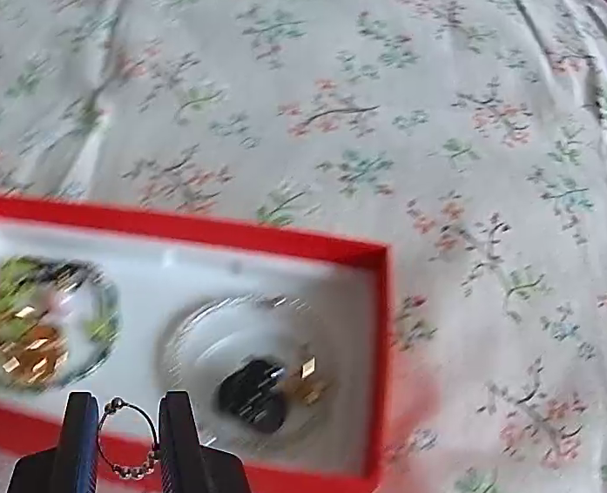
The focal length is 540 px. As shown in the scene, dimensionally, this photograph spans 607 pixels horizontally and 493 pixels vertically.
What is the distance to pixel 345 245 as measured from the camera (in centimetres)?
20.3

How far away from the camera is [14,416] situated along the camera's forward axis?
145 millimetres

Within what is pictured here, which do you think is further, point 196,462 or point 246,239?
point 246,239

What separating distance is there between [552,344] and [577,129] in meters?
0.167

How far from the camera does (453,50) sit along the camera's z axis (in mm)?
356

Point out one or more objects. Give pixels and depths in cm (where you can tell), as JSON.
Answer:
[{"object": "clear bracelet", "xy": [218, 330]}, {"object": "short ball chain", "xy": [132, 441]}, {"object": "floral bedspread", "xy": [540, 208], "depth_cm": 29.1}]

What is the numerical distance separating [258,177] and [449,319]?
4.92 inches

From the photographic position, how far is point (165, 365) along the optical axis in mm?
184

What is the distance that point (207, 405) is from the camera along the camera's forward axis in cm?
17.6

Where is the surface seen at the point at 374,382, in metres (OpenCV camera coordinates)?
(0.025, 0.044, 0.175)

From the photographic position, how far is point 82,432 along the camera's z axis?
0.092 m

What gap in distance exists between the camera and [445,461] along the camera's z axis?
0.199 m

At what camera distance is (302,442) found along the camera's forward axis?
17.2 centimetres

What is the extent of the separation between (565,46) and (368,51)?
6.67 inches

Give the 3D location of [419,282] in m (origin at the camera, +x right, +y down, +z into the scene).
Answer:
(0.057, 0.016, 0.256)

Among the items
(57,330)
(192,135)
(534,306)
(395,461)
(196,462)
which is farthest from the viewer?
(192,135)

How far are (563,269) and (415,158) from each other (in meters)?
0.105

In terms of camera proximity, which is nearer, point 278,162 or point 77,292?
point 77,292
